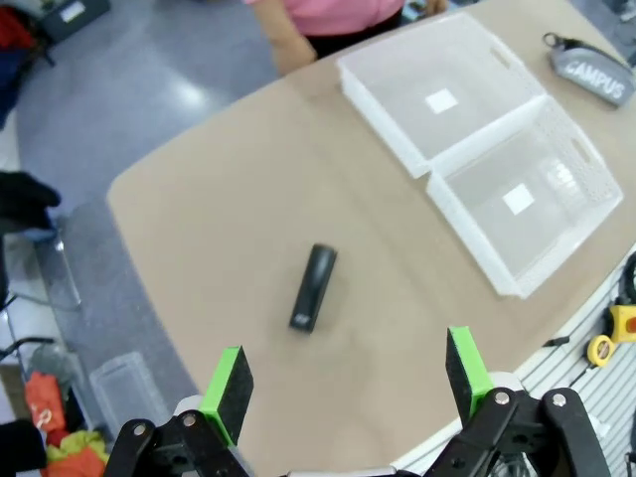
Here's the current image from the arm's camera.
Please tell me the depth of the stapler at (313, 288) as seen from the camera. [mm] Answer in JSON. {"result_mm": 447}
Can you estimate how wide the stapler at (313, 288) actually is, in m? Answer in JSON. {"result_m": 0.033}
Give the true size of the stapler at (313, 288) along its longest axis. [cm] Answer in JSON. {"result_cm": 11.1}
